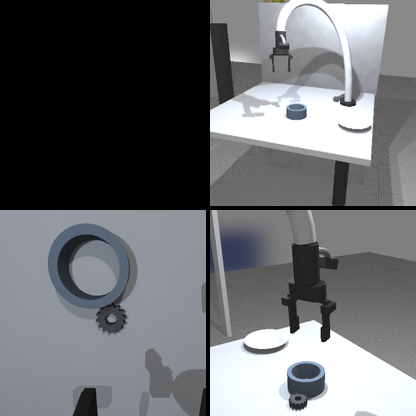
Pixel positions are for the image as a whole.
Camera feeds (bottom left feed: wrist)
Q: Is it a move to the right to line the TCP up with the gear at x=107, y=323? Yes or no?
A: No.
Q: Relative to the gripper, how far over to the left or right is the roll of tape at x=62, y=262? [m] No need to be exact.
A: Left by 0.10 meters.
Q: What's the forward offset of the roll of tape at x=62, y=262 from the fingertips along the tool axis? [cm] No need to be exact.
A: 18 centimeters.
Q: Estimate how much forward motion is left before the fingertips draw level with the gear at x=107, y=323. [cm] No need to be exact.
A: 19 centimeters.
